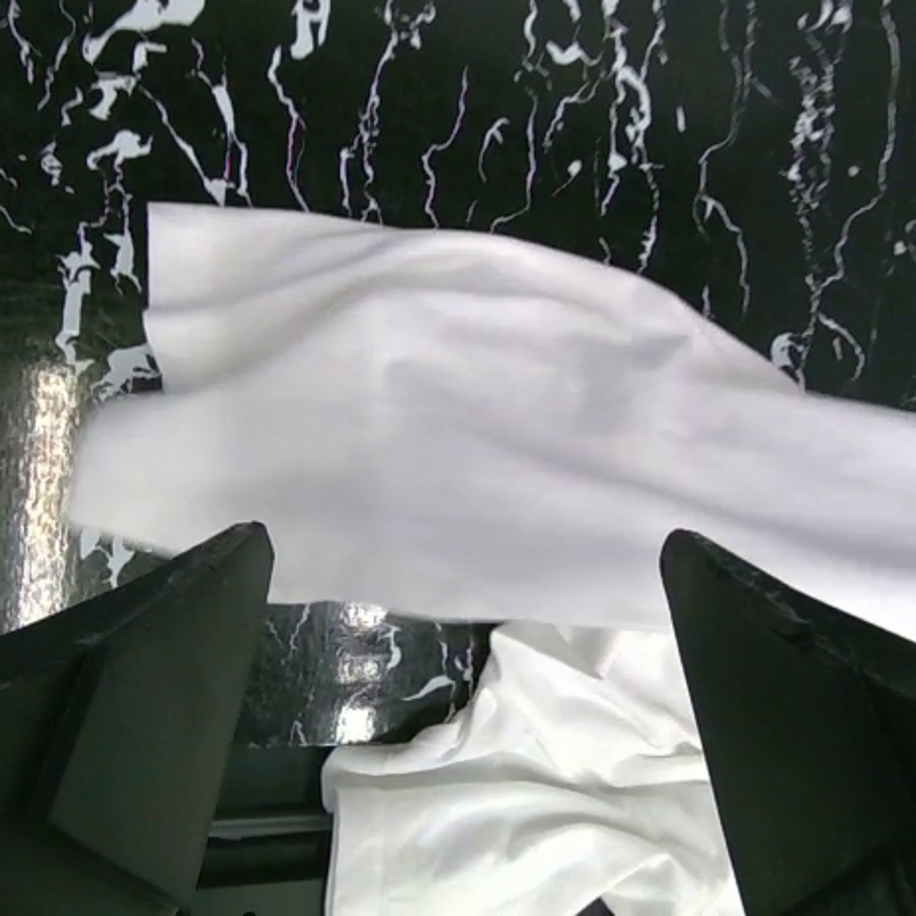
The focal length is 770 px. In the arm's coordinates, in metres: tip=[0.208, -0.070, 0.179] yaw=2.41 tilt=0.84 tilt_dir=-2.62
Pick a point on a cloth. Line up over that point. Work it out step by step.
Cloth: pixel (562, 796)
Where the gripper would land: (349, 474)
Gap right in the picture ≈ 0.108 m
Gap up in the picture ≈ -0.159 m
Picture right, in the arm's axes = (cos(yaw), sin(yaw)) = (cos(2.41), sin(2.41)) = (-0.744, 0.668)
Picture up, in the arm's axes = (-sin(yaw), cos(yaw)) = (-0.668, -0.744)
Move = gap right × picture right + gap up × picture up = 0.108 × (-0.744, 0.668) + (-0.159) × (-0.668, -0.744) = (0.026, 0.190) m
New position = tip + move = (0.208, -0.070) + (0.026, 0.190) = (0.234, 0.120) m
Length of the move = √(0.026² + 0.190²) = 0.192 m
Lined up before the move (within 0.02 m)? 0.192 ≥ 0.02, so no
